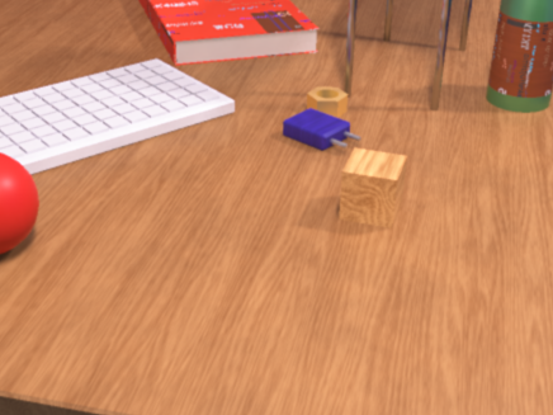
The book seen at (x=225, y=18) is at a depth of 0.941 metres.
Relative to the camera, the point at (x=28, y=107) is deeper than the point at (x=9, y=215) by 0.201 metres.
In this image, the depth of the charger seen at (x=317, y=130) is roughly 0.728 metres.
